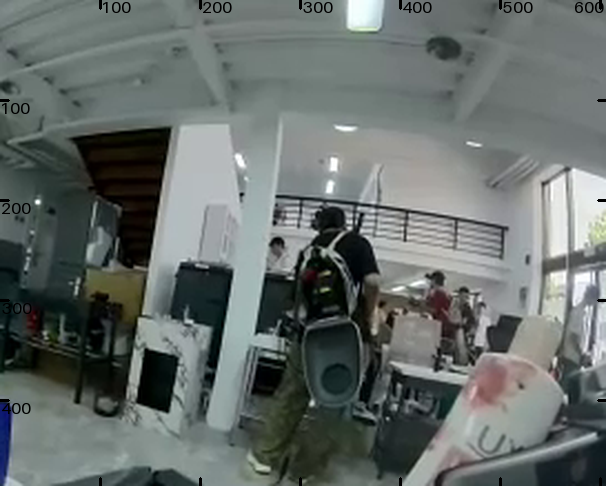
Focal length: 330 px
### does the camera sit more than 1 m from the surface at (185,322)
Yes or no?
yes

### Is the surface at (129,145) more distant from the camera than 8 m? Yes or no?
no

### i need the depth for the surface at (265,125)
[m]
2.88

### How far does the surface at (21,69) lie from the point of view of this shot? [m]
1.96

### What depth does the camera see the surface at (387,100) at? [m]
2.95

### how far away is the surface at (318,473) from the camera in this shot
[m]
2.05

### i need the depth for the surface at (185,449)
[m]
1.83

